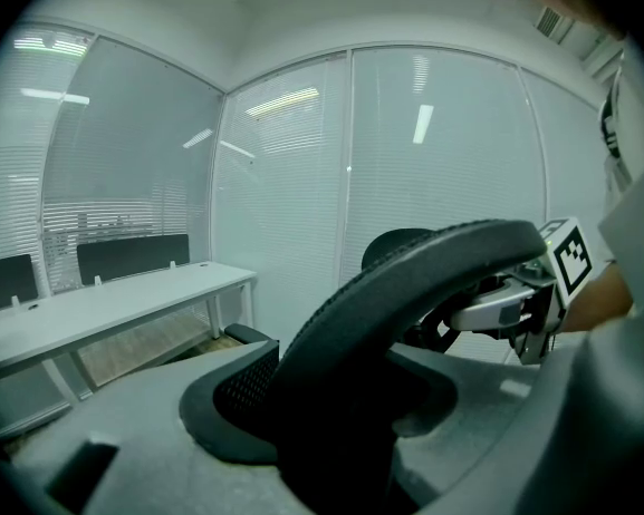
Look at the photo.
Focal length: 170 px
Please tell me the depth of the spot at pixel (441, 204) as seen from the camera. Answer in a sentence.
In camera coordinates, the spot at pixel (441, 204) has a depth of 0.759 m.
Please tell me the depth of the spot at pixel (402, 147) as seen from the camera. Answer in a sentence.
In camera coordinates, the spot at pixel (402, 147) has a depth of 0.781 m.
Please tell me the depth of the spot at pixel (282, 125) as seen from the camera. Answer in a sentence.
In camera coordinates, the spot at pixel (282, 125) has a depth of 0.993 m.
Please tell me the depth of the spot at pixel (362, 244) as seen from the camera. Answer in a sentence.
In camera coordinates, the spot at pixel (362, 244) has a depth of 0.930 m.
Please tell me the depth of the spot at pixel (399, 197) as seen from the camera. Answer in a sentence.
In camera coordinates, the spot at pixel (399, 197) has a depth of 0.831 m.
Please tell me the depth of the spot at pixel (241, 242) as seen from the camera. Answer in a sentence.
In camera coordinates, the spot at pixel (241, 242) has a depth of 1.229 m.
